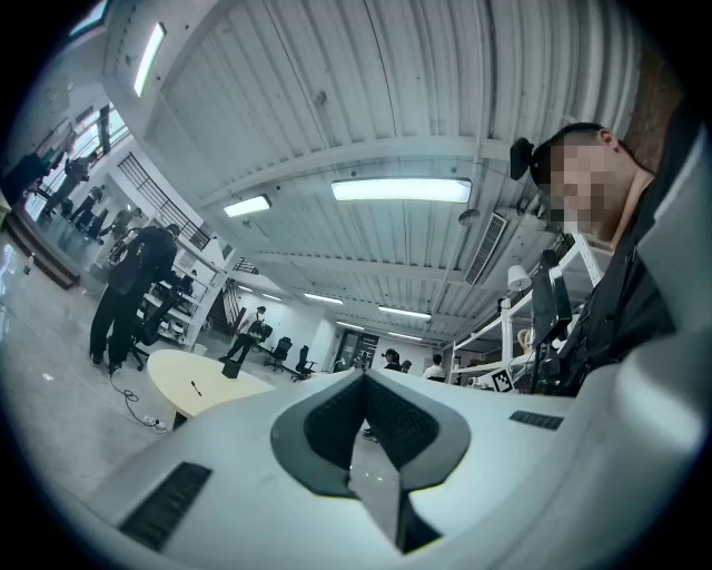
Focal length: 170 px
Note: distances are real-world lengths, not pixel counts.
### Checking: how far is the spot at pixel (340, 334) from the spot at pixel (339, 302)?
1.60 meters

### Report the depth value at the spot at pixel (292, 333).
4.88 meters

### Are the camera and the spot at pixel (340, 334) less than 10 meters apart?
Yep

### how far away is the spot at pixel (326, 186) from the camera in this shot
1.85 meters

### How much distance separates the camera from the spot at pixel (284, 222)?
2.67 meters

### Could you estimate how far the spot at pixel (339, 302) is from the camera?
4.32 meters

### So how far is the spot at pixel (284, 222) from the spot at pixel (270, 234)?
0.69 meters

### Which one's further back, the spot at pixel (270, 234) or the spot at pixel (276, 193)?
The spot at pixel (270, 234)

